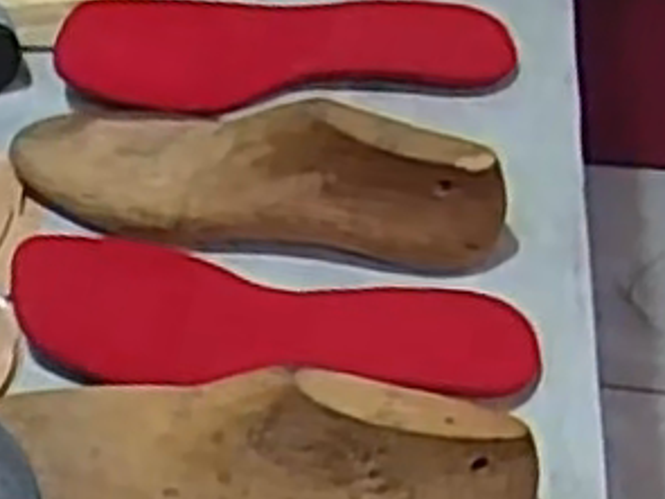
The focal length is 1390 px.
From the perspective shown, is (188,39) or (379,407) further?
(188,39)

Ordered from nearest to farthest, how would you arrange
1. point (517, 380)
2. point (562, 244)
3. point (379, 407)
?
point (379, 407), point (517, 380), point (562, 244)

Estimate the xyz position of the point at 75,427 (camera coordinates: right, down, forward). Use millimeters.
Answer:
(-110, 76, 594)

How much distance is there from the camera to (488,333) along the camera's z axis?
0.663 m

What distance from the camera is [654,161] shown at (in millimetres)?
1891

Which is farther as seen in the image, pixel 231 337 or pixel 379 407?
pixel 231 337

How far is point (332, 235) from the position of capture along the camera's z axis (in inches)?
26.69

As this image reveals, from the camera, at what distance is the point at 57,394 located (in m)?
0.617

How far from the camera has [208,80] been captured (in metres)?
0.746

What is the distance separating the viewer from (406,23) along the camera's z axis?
2.549 feet

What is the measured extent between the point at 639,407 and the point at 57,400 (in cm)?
106.4

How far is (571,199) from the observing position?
0.732 meters

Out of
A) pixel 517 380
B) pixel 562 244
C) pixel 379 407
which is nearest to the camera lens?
pixel 379 407

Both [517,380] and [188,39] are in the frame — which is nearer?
[517,380]

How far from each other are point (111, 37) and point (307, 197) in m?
0.178

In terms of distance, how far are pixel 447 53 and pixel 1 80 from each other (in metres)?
0.244

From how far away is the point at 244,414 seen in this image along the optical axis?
0.560 metres

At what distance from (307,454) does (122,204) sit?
0.178 meters

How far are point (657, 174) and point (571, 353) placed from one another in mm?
1179

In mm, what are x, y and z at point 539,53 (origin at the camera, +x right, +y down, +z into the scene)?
(117, -111, 790)

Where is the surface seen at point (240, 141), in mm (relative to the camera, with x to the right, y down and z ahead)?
(-43, -51, 651)

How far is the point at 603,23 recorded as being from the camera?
1.947 m

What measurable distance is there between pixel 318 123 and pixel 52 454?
0.190 metres
